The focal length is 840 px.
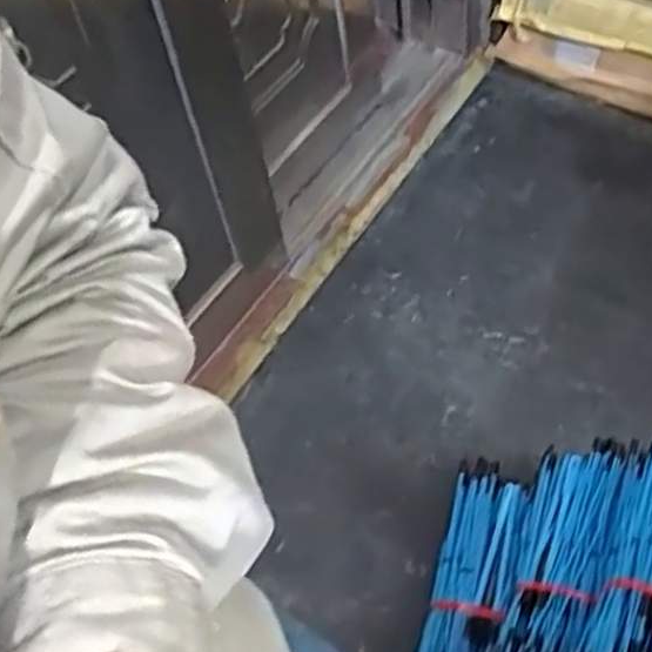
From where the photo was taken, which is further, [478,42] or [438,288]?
[478,42]

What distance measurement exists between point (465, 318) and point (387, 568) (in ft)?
1.198

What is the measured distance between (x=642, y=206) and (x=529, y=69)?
34.5 centimetres

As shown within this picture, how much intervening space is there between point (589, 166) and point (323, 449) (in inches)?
26.06

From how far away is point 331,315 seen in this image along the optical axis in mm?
1246

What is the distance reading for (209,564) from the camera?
0.909 feet

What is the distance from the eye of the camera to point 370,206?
1.366 m

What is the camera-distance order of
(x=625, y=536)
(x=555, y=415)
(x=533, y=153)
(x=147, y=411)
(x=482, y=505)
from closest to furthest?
(x=147, y=411), (x=625, y=536), (x=482, y=505), (x=555, y=415), (x=533, y=153)

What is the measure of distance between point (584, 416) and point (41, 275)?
92.4 centimetres

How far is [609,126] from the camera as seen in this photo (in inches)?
56.30

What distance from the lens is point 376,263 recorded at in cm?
129.8

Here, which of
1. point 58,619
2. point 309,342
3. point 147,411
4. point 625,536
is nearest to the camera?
point 58,619

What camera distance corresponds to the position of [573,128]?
56.98 inches

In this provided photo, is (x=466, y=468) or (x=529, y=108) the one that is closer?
(x=466, y=468)

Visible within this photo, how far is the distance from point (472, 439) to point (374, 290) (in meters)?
0.303

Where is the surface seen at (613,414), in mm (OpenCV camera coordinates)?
(386, 118, 1096)

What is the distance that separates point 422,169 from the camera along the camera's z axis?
1.379 meters

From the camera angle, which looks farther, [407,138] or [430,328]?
[407,138]

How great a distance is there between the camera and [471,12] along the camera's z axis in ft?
4.931

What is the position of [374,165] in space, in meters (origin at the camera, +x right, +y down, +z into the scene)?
(0.082, -0.266, 1.373)

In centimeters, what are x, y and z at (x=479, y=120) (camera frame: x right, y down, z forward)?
(27.2, -36.3, 144.0)

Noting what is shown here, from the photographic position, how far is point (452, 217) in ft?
4.218

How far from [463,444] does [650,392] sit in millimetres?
299
